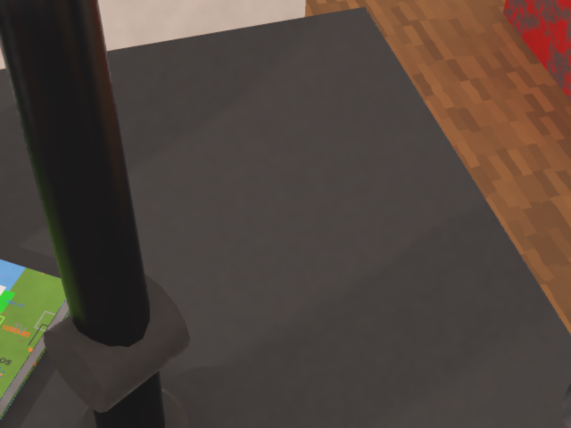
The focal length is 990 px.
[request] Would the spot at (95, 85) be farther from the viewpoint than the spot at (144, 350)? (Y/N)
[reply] N
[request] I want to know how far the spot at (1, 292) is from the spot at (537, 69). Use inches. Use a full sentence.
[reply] The distance of the spot at (1, 292) from the spot at (537, 69) is about 67.4 in.
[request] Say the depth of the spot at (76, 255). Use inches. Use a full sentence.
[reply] The scene depth at the spot at (76, 255) is 18.7 in.
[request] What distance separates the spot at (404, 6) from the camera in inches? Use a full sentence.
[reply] Relative to the camera, the spot at (404, 6) sits at a depth of 92.3 in.
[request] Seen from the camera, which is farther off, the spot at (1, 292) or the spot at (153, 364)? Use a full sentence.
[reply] From the camera's viewpoint, the farther of the spot at (1, 292) and the spot at (153, 364) is the spot at (1, 292).
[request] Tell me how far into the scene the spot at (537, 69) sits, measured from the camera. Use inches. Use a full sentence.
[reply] The camera sees the spot at (537, 69) at a depth of 86.6 in.
